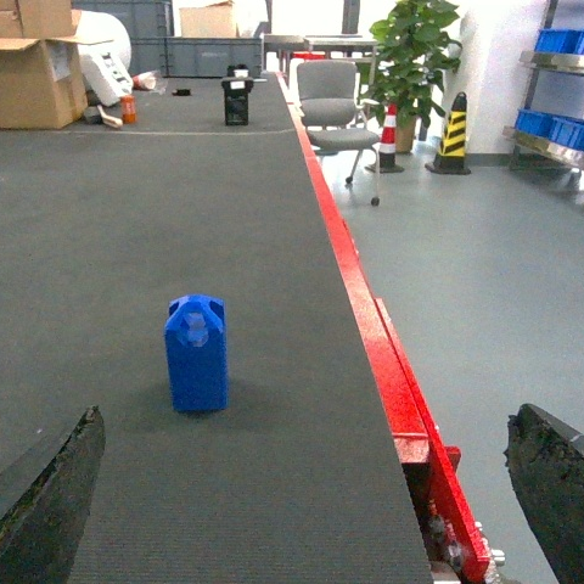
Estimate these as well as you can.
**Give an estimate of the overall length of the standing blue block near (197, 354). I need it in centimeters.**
10.0 centimeters

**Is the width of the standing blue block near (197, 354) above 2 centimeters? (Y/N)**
Y

